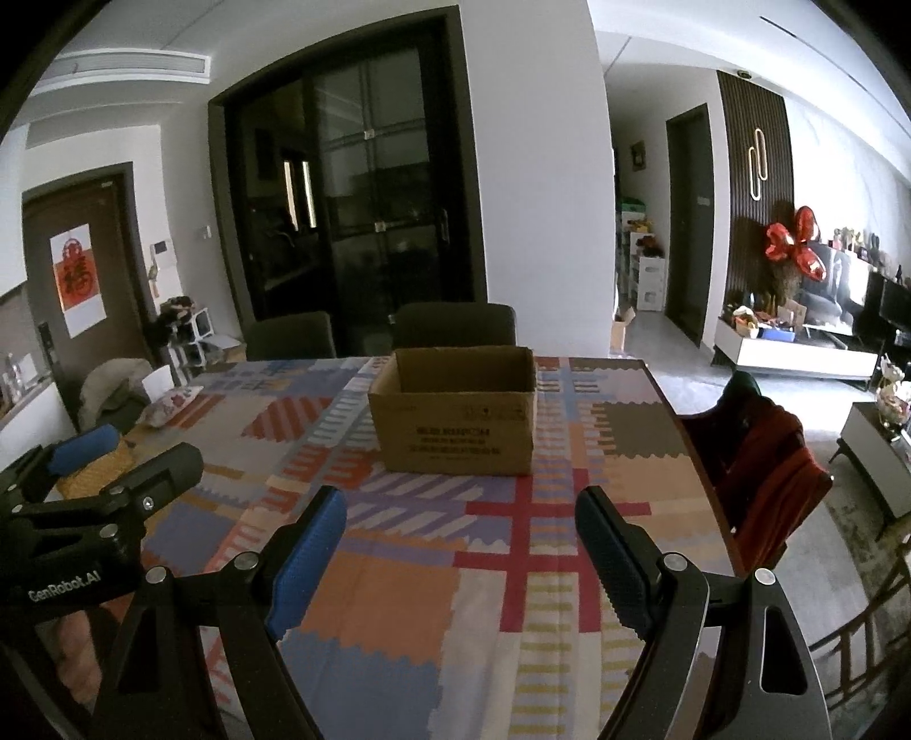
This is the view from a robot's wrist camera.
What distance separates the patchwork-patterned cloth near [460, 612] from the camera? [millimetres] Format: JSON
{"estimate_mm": 333}

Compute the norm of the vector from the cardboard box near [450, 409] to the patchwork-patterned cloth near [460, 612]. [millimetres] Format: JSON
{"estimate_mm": 256}

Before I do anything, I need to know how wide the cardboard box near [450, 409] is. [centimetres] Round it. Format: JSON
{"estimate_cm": 23}

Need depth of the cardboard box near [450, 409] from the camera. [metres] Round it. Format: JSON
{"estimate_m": 0.46}

